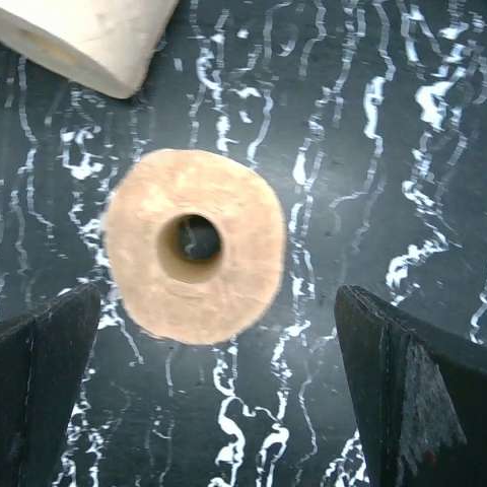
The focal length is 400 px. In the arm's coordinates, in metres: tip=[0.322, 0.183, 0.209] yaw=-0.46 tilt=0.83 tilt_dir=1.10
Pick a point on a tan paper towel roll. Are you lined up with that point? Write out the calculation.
Tan paper towel roll: at (183, 299)
Going straight down, the gripper lands at: (218, 268)
Offset right in the picture ≈ -0.021 m
Offset up in the picture ≈ -0.018 m
Picture right, in the arm's axes = (cos(yaw), sin(yaw)) = (cos(-0.46), sin(-0.46)) = (0.896, -0.444)
Picture up, in the arm's axes = (-sin(yaw), cos(yaw)) = (0.444, 0.896)
Move = offset right · picture right + offset up · picture up = -0.021 · (0.896, -0.444) + (-0.018) · (0.444, 0.896) = (-0.027, -0.007) m
Goal = tip + move = (0.322, 0.183) + (-0.027, -0.007) = (0.295, 0.176) m
Distance to move = √((-0.027)² + (-0.007)²) = 0.028 m
Lined up (within 0.02 m)? 0.028 ≥ 0.02, so no
